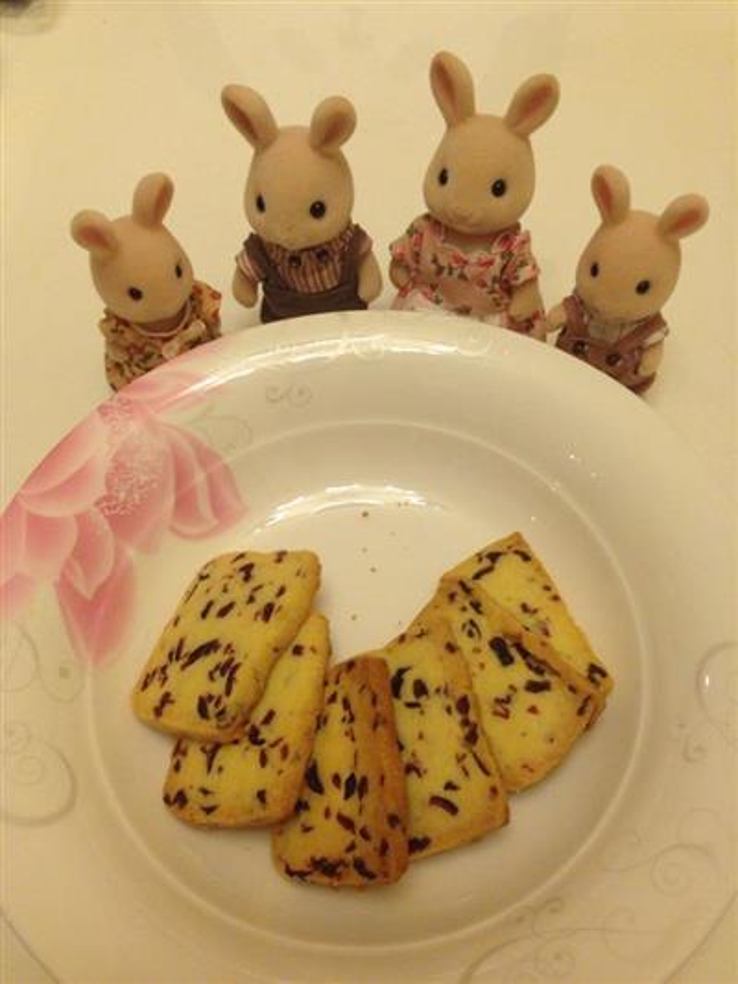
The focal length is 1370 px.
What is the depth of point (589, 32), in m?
0.551
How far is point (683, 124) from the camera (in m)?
0.524
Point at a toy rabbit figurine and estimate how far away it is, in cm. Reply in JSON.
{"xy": [478, 207], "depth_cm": 37.6}
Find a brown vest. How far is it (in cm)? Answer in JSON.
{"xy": [299, 300], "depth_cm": 41.3}
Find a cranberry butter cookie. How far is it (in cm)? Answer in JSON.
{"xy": [262, 746], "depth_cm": 34.5}
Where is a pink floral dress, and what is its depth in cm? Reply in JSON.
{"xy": [465, 274], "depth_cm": 40.1}
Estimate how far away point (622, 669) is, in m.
0.372
